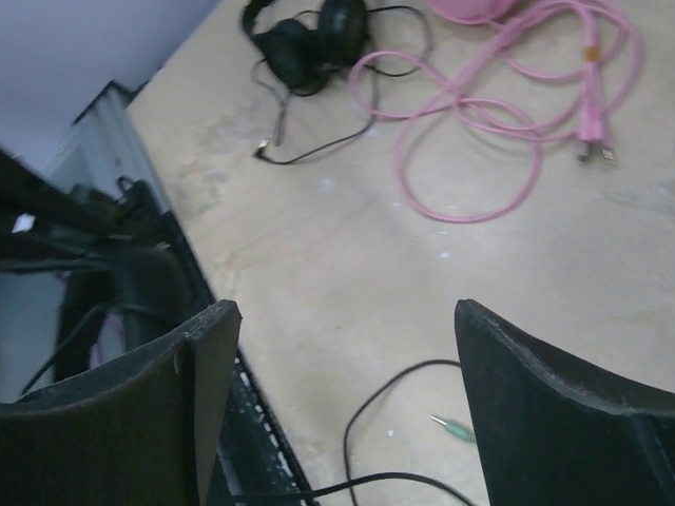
Project the centers of the green plug and the loose-cabled black headphones onto the image's horizontal axis. Which end of the resulting interval, right or left, comes from the green plug?
Right
To have a horizontal scan of the image reach the green plug only after the loose-cabled black headphones, should it begin at the right or left edge?
Left
If the photo is rotated 90 degrees clockwise, which ends up farther right: the green plug or the loose-cabled black headphones?
The loose-cabled black headphones
